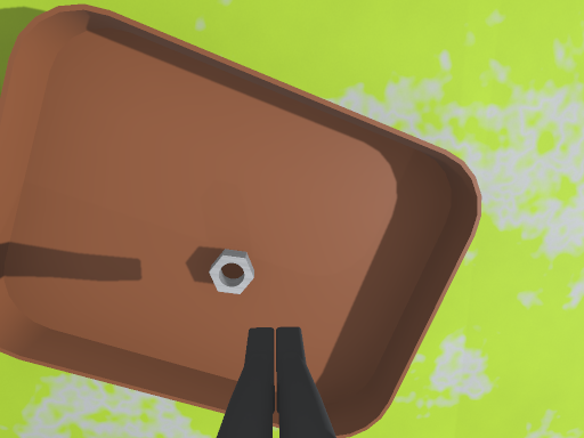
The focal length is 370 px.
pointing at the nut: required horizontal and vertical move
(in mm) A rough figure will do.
24 mm left / 4 mm up
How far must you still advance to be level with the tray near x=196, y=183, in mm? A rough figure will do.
55 mm
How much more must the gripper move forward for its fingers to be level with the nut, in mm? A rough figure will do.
51 mm
